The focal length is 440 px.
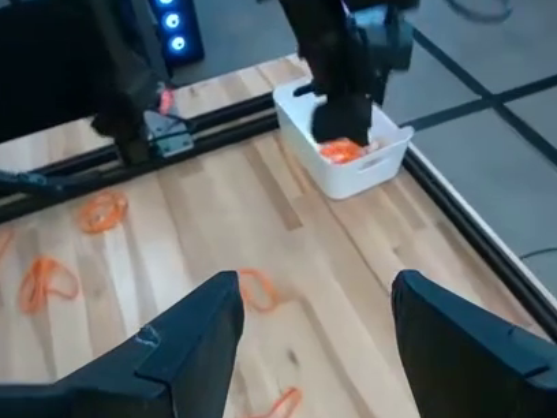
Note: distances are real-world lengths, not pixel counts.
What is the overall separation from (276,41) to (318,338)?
87.91 inches

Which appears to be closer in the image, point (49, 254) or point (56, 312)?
point (56, 312)

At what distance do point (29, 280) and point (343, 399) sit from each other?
1.433ft

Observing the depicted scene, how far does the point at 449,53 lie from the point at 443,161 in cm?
81.0

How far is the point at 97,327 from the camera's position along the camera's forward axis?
1.791 ft

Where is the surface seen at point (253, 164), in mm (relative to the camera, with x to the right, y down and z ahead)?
(-40, -70, 705)

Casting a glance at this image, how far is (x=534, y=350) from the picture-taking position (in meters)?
0.066

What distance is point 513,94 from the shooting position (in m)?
2.084

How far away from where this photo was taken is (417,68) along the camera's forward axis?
225.5cm

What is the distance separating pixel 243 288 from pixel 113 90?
1.018 ft

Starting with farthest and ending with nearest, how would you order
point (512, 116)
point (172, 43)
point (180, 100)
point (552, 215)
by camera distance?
point (172, 43) → point (512, 116) → point (552, 215) → point (180, 100)

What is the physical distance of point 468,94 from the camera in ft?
6.879

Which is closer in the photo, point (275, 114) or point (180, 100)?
point (275, 114)

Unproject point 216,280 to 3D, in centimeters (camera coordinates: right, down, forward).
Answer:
(-1.3, 1.6, 9.6)

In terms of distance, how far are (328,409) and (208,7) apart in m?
2.776

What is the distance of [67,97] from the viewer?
5.092ft

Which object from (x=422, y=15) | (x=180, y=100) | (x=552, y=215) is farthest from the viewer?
(x=422, y=15)

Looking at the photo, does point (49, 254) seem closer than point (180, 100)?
Yes

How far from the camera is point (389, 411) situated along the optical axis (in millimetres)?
464

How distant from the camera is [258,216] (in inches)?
25.16

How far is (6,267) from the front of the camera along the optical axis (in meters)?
0.611

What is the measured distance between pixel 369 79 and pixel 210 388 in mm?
453

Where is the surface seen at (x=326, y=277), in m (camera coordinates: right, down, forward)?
(0.062, 0.089, 0.569)
